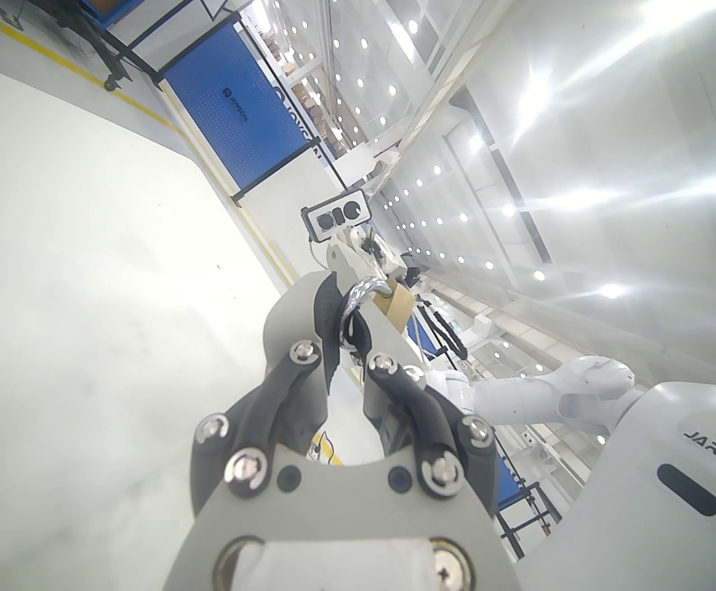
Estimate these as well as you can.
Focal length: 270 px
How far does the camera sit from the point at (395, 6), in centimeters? Around 380.3cm.
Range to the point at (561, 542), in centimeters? Around 33.0cm.
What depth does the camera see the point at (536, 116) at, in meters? Around 3.378m.
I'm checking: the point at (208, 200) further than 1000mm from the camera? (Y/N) N.
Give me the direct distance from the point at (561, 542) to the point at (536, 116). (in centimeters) Around 465.1cm.
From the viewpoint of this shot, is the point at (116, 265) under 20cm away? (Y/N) N.
